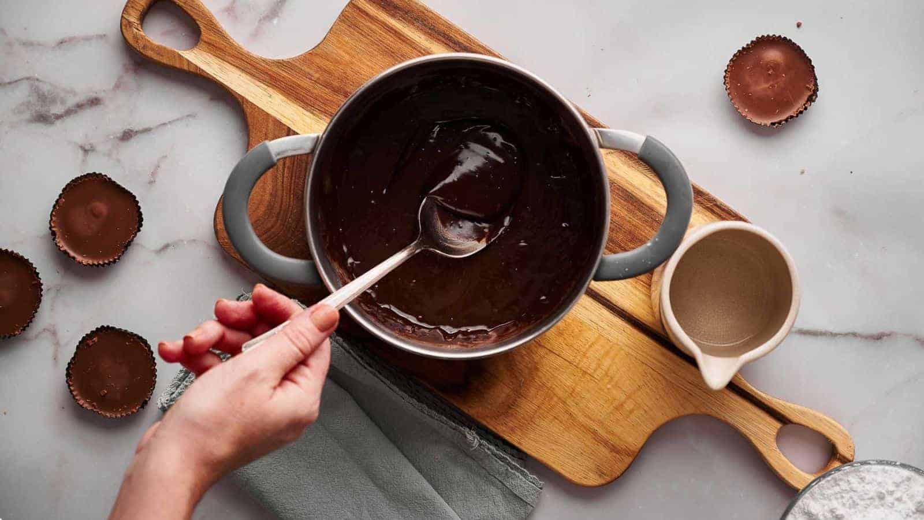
need width of the pot rim
(in centimetres) Just the number.
17.0
How big is the spoon handle located at (x=349, y=289) along its longest side in centimetres? Just the number.
11.1
Could you estimate how far the gray linen kitchen towel is from the camera in centimetres? Just the number.
61.9
